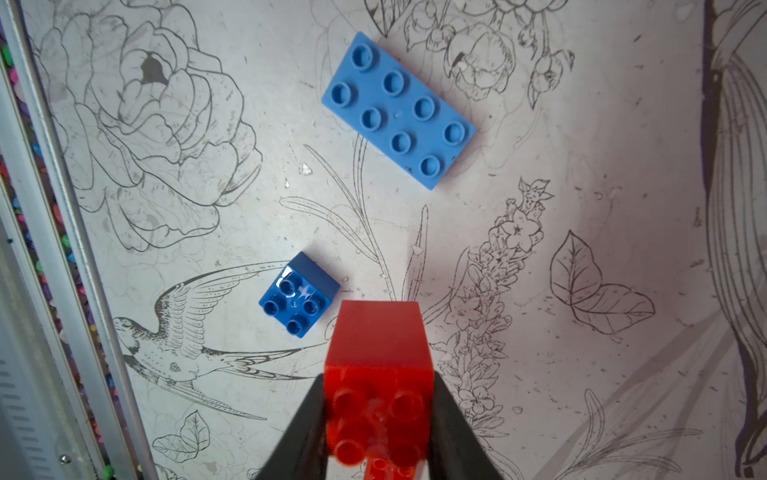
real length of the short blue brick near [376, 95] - 0.063 meters.
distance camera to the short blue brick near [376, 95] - 0.118 meters.
